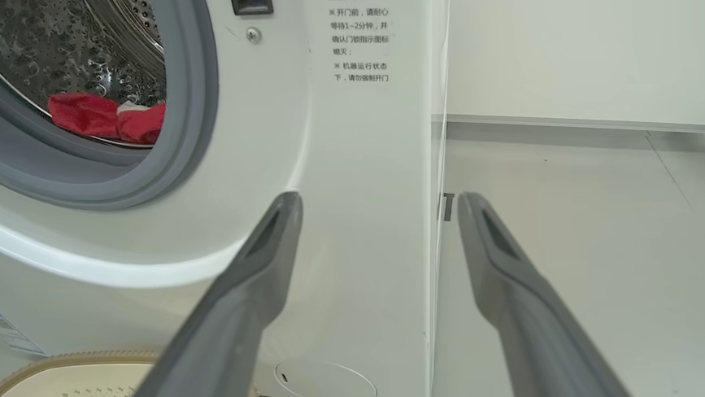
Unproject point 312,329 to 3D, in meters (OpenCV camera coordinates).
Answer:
(-0.037, 0.121, 0.372)

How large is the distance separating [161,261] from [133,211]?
56mm

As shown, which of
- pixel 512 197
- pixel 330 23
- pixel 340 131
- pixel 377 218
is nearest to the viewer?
pixel 330 23

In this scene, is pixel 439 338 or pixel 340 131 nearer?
pixel 340 131

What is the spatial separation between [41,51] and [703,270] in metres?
1.002

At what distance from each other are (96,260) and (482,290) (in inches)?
16.02

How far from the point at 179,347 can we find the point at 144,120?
351mm

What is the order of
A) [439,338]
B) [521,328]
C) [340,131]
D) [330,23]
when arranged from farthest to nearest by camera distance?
1. [439,338]
2. [340,131]
3. [330,23]
4. [521,328]

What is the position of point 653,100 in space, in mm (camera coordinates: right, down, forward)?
(587, -192, 751)

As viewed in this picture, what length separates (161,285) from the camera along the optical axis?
1.201 ft

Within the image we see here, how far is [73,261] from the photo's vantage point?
39.1 centimetres

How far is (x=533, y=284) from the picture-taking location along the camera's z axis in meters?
0.083

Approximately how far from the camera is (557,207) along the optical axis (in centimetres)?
74.1

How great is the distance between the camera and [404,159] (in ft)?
0.775

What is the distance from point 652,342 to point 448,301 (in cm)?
27.3

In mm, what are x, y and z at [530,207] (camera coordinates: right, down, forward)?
(336, 16, 745)

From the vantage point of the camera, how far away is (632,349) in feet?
1.670

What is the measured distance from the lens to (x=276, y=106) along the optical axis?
249 millimetres

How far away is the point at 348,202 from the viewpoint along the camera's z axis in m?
0.266

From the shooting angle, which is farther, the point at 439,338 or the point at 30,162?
the point at 439,338

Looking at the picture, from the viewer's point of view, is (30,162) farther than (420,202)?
Yes

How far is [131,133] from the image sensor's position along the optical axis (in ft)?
1.217

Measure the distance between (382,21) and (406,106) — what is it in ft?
0.149
